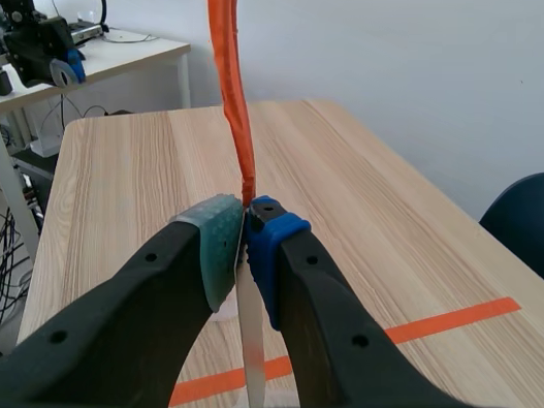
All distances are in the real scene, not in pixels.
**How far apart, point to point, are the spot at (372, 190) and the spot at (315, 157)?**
13.6 centimeters

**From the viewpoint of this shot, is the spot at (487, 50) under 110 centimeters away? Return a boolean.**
True

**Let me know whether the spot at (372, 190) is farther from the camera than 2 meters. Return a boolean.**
False

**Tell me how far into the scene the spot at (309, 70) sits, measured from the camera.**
111.7 centimeters

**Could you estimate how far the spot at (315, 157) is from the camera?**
73.7 centimeters

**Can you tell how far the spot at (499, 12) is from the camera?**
79.5 centimeters

